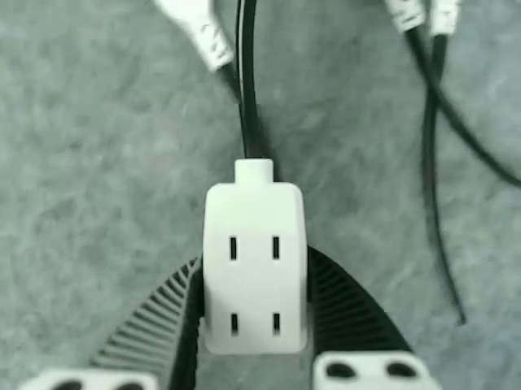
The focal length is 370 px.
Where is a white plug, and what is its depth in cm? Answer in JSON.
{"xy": [254, 241], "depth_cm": 9.9}
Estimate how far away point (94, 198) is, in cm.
12.9
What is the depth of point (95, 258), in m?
0.133
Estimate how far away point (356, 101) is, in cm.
11.7
